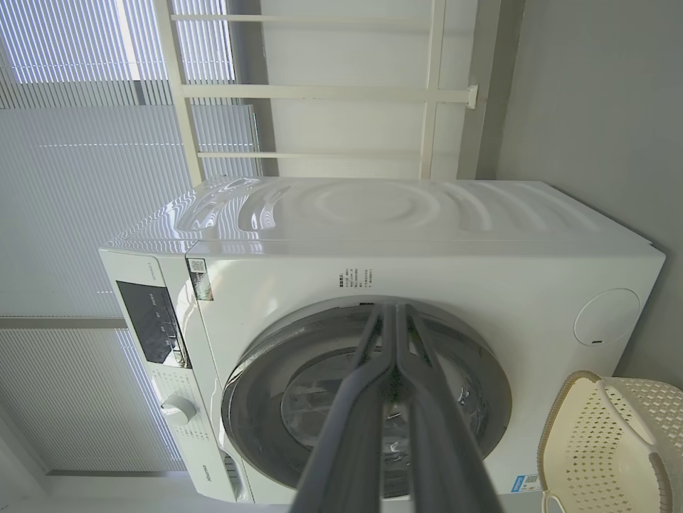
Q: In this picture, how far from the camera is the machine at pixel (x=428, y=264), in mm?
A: About 455 millimeters.
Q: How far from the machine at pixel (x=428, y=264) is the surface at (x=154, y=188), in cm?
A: About 130 centimeters.
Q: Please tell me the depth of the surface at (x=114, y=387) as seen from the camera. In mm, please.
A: About 1918 millimeters.
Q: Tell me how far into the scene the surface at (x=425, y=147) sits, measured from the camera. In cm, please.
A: About 116 centimeters.
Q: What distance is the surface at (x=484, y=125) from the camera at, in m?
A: About 1.05 meters.
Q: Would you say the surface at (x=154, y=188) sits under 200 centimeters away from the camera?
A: Yes.
